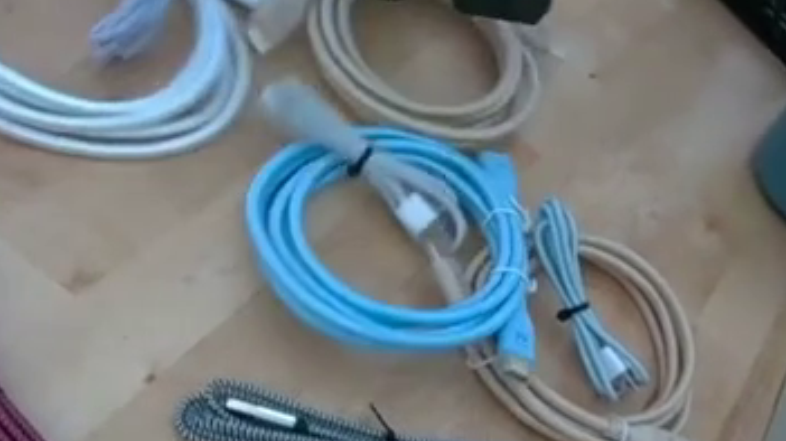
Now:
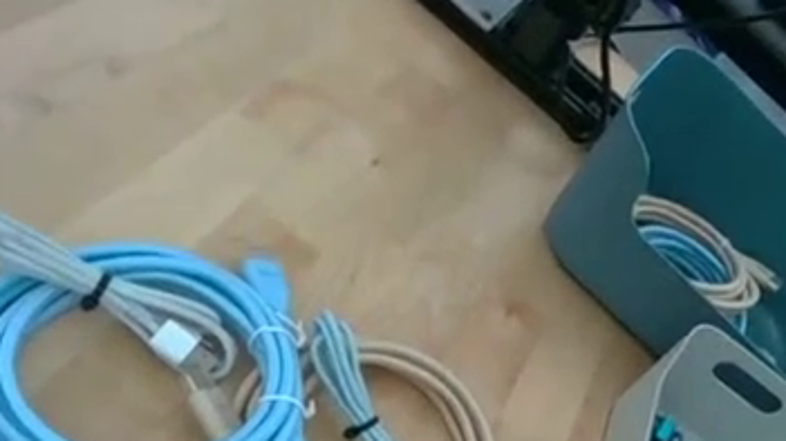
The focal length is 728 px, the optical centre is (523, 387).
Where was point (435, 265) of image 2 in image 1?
[643, 174]
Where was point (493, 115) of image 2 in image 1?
[706, 36]
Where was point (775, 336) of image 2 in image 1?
out of view
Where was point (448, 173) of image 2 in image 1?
[660, 89]
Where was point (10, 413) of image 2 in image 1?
[296, 253]
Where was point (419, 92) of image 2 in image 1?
[637, 10]
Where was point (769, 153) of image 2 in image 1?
out of view
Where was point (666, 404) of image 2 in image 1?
out of view
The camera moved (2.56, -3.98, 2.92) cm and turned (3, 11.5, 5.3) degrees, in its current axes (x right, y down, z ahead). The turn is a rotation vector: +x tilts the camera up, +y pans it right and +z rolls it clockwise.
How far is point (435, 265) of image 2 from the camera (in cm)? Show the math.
In image 1: (643, 174)
Lens distortion: small
Corrected for the turn = (643, 174) rotated by (-3, -11.5, -5.3) degrees = (477, 214)
Disparity in y = 214 - 265 = -51 px
Pixels from centre = 214 - 387 = -173 px
Depth = (focal length · move down - pixels from centre · move ahead) / disparity = (728 · (-3.98) - (-173) · 2.92) / (-51) = (-2897.44 - (-505.16)) / (-51) = -2392.28 / (-51) = 46.9 cm
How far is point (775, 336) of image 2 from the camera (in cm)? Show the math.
In image 1: out of view, so can't triangulate
Depth by eye ≈ 64.5 cm
